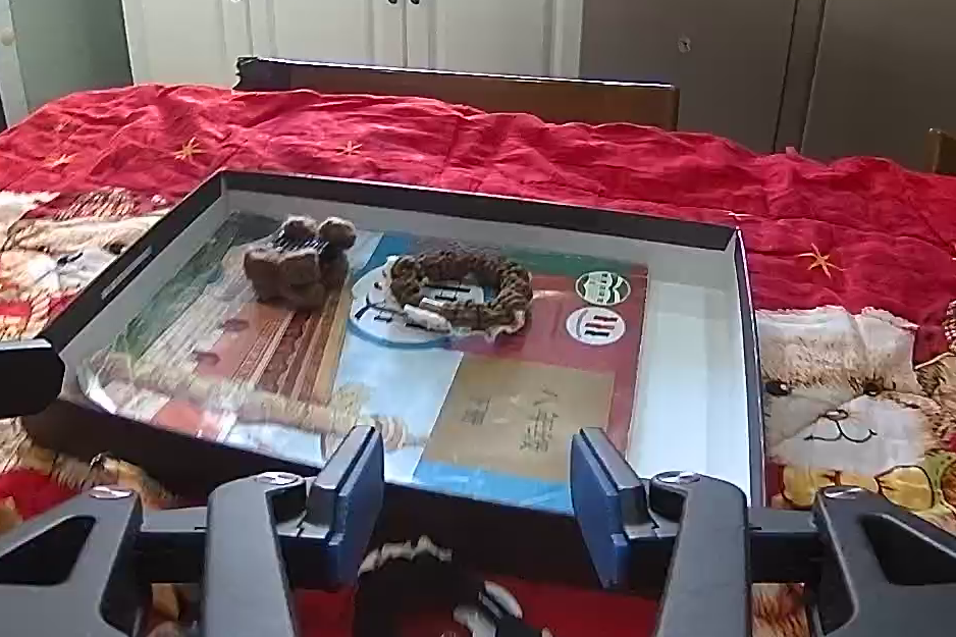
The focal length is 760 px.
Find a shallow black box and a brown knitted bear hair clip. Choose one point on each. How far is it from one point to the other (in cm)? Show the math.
Shallow black box: pixel (483, 208), depth ≈ 43.6 cm
Brown knitted bear hair clip: pixel (297, 271), depth ≈ 38.1 cm
Gap in the image plane ≈ 10.2 cm
Depth gap = 43.6 - 38.1 = 5.5 cm
Distance = √(gap in the image plane² + depth gap²) = √(10.2² + 5.5²) = 11.6 cm
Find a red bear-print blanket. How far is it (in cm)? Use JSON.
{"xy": [893, 230], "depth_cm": 47.9}
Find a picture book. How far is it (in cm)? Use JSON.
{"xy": [536, 414], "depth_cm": 33.1}
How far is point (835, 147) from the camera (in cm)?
134.2
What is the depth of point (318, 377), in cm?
35.0
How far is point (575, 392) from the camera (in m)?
0.34
